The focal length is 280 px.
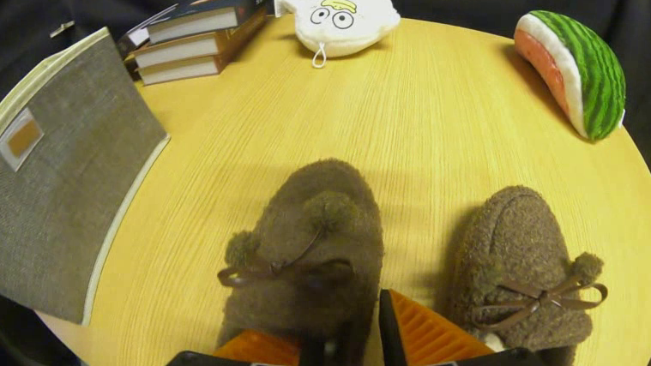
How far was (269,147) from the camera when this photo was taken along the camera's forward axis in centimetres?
27.9

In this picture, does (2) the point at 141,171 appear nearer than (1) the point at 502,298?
No

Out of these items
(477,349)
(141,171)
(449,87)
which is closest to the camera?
(477,349)

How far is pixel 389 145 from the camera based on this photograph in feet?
0.870

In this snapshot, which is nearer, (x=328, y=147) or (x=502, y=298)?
(x=502, y=298)

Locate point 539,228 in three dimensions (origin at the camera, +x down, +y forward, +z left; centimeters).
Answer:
(3.2, 13.2, -12.7)

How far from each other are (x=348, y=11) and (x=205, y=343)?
0.453 metres

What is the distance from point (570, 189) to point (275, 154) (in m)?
0.310

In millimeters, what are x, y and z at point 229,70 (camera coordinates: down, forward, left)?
(-204, 402, 159)

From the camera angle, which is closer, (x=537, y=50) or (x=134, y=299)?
(x=134, y=299)

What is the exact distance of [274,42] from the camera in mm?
455

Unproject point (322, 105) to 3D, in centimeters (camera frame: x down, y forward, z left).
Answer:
(-10.2, 31.5, 0.4)

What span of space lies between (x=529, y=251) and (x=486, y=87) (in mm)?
306

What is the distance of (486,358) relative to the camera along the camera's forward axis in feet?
0.193

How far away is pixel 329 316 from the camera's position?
10.6cm

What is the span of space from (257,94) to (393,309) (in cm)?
32.8

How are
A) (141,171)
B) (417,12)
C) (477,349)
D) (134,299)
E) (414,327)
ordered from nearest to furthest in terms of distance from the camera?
(477,349) → (414,327) → (134,299) → (141,171) → (417,12)

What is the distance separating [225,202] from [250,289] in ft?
0.459

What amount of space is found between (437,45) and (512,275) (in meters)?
0.461

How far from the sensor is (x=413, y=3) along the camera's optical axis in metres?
0.551

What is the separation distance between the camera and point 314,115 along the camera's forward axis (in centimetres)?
30.5

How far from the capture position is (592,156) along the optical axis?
23.3cm

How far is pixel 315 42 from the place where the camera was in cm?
34.6
